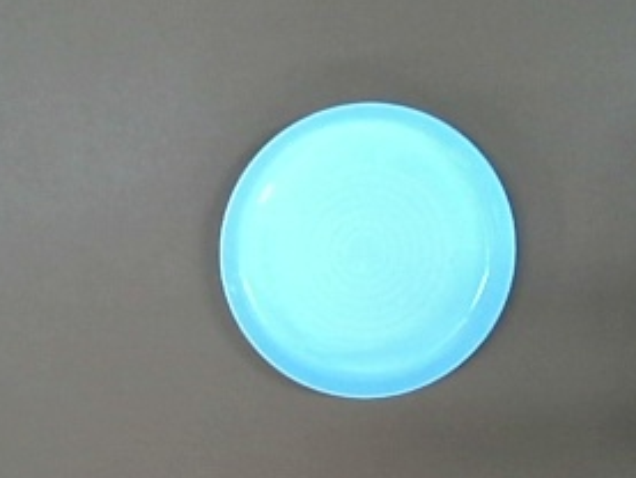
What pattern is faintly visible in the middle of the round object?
Concentric rings

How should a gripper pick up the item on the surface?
Gently, by its rim

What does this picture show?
An empty, round, light blue plate sits on a plain grey-brown surface, seen from above.

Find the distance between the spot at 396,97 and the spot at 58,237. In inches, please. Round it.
9

